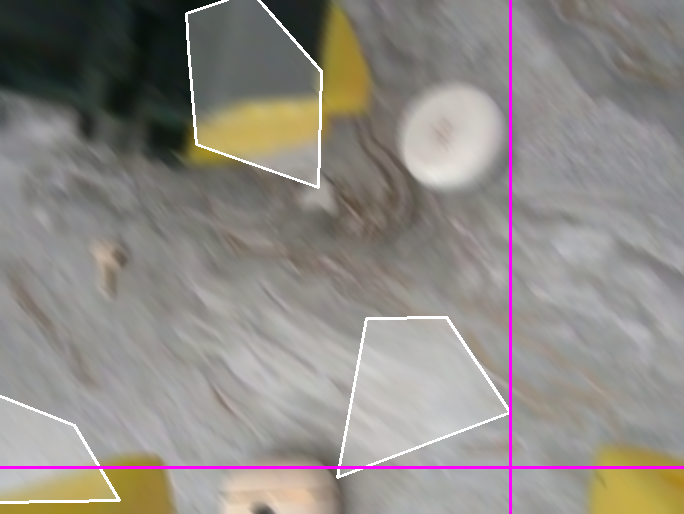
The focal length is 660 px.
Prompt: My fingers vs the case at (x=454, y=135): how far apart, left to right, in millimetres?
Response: 34 mm to the right

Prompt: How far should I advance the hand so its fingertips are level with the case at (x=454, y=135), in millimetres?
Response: 213 mm

